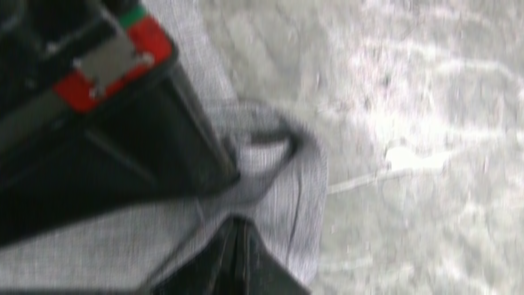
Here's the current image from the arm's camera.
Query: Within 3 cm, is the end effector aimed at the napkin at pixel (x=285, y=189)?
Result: Yes
